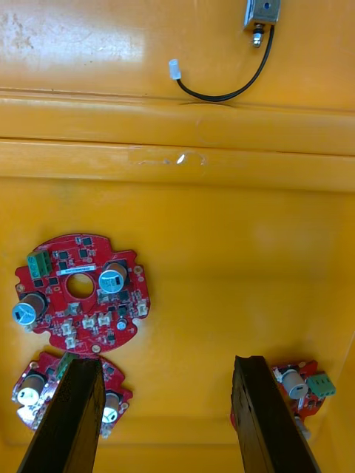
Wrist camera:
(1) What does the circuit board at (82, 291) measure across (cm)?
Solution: 9.4
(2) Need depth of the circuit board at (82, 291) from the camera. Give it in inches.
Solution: 8.1
